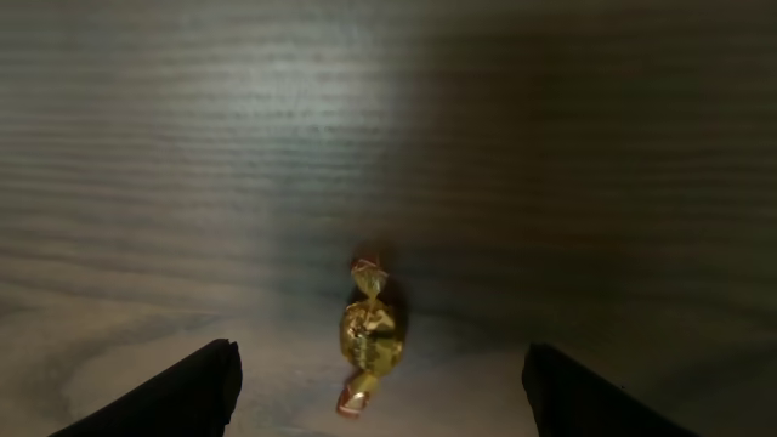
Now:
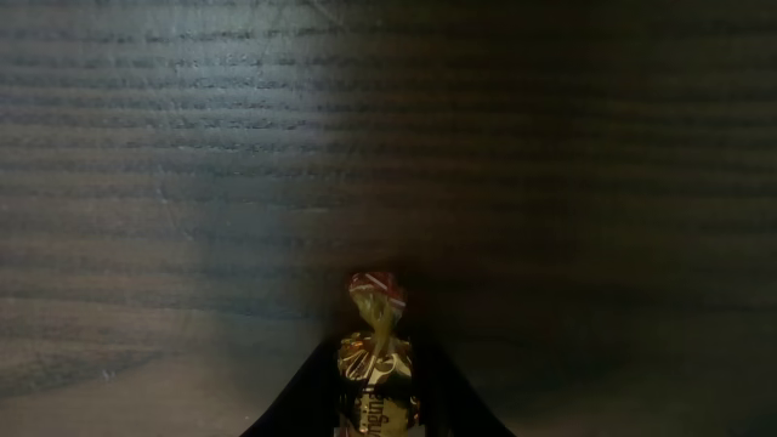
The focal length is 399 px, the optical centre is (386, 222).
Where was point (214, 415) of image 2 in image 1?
[252, 367]
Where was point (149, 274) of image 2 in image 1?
[219, 260]
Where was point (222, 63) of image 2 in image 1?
[277, 128]
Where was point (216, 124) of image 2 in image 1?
[271, 164]
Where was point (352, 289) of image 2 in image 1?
[353, 271]
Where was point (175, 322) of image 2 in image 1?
[232, 294]
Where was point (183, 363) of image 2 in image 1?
[235, 325]
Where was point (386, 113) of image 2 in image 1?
[375, 159]
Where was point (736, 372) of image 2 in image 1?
[627, 346]
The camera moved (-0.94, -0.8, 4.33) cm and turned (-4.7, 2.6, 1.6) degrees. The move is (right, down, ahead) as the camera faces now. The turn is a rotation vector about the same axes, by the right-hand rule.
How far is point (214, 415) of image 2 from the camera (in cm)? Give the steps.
In image 1: (252, 367)
Lens distortion: small
Without the rotation = (252, 367) rotated by (4.7, -2.6, -1.6) degrees = (239, 337)
Shift in y = 337 - 415 = -78 px
Pixels from centre = 337 - 222 = 115 px
Depth = (focal length * move down - pixels from centre * move ahead) / shift = (399 * (-0.8) - 115 * 4.33) / (-78) = (-319.2 - 497.95) / (-78) = -817.15 / (-78) = 10.5 cm
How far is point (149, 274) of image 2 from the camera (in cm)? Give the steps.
In image 1: (219, 260)
Lens distortion: small
Without the rotation = (219, 260) rotated by (4.7, -2.6, -1.6) degrees = (199, 233)
Shift in x = 199 - 149 = 50 px
Pixels from centre = 199 - 386 = -187 px
Depth = (focal length * move right - pixels from centre * move ahead) / shift = (399 * (-0.94) - (-187) * 4.33) / 50 = (-375.06 - (-809.71)) / 50 = 434.65 / 50 = 8.7 cm
